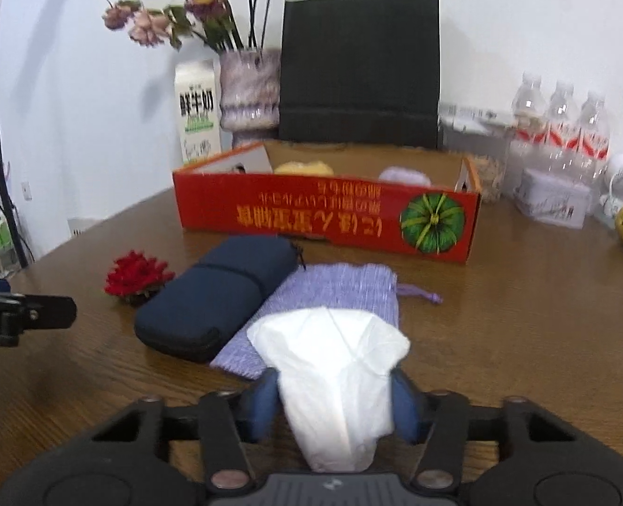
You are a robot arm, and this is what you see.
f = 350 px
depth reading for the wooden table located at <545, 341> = 20.4 cm
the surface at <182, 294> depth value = 22.6 cm
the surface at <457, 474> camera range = 5.1 cm
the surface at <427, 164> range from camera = 49.2 cm
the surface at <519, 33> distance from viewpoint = 43.9 cm
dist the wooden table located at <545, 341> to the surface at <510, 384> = 6.1 cm
